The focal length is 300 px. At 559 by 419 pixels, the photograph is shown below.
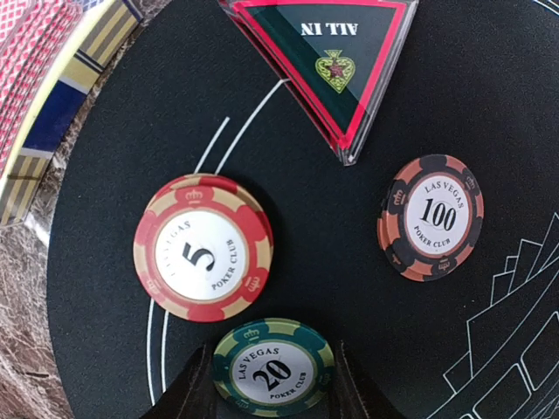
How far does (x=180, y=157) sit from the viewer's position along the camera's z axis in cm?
8.8

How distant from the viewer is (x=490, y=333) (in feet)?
0.324

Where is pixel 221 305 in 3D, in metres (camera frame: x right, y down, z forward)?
(-0.014, 0.028, 0.082)

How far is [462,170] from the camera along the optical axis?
85mm

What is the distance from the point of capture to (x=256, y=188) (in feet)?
0.295

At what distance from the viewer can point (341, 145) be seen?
84 millimetres

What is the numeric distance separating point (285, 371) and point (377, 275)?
0.043 meters

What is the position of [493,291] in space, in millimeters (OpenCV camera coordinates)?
(92, 34, 97)

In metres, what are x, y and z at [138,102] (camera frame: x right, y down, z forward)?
(-0.043, -0.035, 0.086)

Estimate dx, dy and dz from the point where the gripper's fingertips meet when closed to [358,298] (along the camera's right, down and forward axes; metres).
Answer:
(0.029, -0.023, 0.000)

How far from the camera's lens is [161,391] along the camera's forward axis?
0.094 meters

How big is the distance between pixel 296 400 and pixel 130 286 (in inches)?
2.64

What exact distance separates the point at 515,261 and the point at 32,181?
192 mm

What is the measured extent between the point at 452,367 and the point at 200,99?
0.142m

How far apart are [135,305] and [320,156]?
3.08 inches

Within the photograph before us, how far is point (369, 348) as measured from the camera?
96 mm

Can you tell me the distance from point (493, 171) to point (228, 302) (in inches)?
4.20

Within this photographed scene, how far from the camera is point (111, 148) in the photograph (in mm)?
87

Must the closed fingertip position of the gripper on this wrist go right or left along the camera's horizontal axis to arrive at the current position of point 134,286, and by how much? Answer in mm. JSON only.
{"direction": "left", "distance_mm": 46}

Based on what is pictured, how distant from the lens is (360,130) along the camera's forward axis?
0.277 ft

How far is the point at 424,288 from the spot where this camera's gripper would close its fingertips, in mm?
60

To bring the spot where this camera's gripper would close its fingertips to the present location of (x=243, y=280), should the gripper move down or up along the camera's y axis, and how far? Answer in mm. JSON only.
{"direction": "up", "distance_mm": 32}
